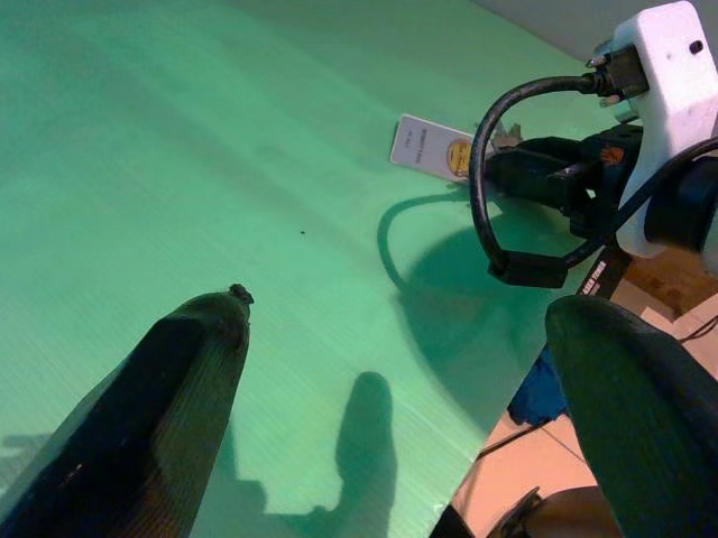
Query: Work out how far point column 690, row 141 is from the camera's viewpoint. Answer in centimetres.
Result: It's 20 centimetres away.
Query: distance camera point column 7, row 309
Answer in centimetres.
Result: Somewhere near 20 centimetres.
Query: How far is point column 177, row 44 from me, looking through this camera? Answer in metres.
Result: Point column 177, row 44 sits about 0.35 metres away.
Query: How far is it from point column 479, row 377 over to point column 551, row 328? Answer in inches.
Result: roughly 5 inches
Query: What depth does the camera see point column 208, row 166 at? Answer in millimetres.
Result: 273 millimetres, roughly.
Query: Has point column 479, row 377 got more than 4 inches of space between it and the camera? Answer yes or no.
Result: yes
